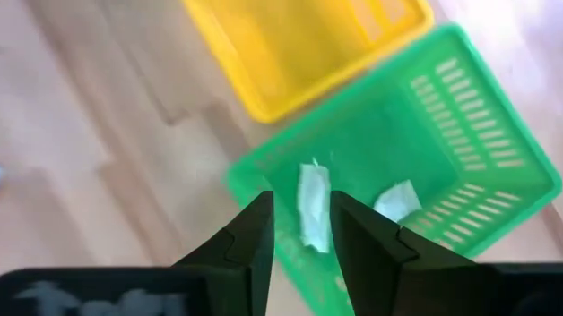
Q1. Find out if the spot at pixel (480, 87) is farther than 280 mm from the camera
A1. No

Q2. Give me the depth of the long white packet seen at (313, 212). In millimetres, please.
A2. About 202 mm

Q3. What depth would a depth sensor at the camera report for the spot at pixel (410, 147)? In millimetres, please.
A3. About 210 mm

